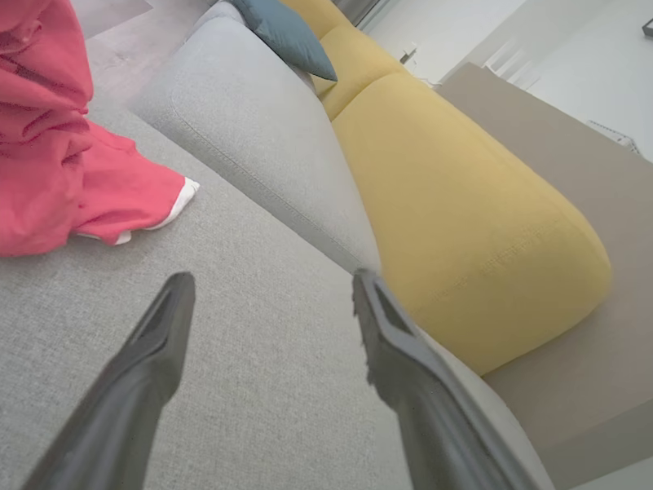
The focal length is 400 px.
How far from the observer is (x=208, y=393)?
0.235 meters

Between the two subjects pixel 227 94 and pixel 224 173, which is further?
pixel 227 94

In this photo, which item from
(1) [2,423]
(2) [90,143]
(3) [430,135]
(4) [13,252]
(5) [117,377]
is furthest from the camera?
(3) [430,135]

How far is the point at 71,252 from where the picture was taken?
219mm

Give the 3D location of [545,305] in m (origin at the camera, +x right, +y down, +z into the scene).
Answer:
(0.412, 0.115, 0.808)

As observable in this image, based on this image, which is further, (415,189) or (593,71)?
(593,71)

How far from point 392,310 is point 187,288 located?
0.161 ft

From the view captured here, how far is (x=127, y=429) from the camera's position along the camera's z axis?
62mm

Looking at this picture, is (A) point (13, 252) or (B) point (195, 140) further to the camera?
(B) point (195, 140)

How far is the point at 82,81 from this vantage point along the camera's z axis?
189 mm

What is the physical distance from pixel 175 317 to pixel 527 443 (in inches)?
30.42

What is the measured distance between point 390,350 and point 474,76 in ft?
6.312

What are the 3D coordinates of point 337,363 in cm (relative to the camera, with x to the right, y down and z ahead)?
(1.0, 10.7, 36.3)

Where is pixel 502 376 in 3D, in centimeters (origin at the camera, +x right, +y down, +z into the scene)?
(39.3, 29.6, 94.6)

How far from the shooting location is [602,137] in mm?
1133

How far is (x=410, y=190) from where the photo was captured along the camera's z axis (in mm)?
1019

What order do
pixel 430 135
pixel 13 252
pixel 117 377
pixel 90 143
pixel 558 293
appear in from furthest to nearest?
pixel 430 135
pixel 558 293
pixel 90 143
pixel 13 252
pixel 117 377

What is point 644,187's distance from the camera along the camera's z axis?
97.7 centimetres

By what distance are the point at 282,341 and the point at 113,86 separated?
1.186 m

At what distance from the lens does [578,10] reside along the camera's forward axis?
1784mm

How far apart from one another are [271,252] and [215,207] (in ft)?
0.238

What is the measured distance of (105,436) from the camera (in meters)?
0.058

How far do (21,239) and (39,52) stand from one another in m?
0.092
